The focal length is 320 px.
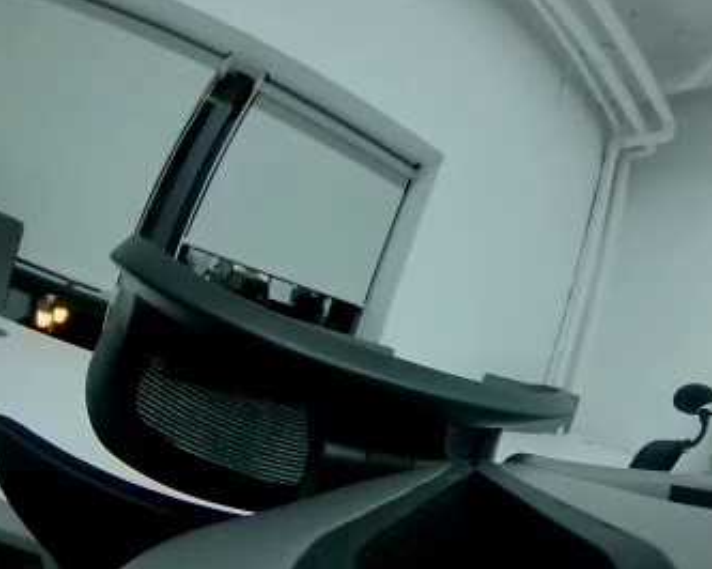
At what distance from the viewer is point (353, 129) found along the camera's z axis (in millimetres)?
1227

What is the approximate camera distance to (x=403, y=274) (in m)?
1.139

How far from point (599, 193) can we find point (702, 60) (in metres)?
1.080

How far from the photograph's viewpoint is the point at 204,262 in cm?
110.9

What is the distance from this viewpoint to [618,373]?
4.254ft

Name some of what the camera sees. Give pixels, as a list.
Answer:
- window (60,114)
- chair (223,416)

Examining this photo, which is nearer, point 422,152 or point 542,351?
point 422,152

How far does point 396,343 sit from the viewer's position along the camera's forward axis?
1139 mm

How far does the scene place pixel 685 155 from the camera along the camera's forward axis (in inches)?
50.06

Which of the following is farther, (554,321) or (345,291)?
(554,321)

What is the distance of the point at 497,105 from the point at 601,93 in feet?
2.624

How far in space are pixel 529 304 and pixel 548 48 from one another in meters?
1.478

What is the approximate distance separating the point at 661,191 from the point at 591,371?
4.087ft

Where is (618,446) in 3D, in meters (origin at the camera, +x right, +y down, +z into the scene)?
(1.279, 0.845, 1.156)

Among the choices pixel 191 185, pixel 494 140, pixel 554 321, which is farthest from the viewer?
pixel 554 321

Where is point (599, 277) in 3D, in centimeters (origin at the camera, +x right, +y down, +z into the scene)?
(139.1, -6.2, 151.7)

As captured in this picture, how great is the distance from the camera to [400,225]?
1.278 meters

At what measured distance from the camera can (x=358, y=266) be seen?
1.291m
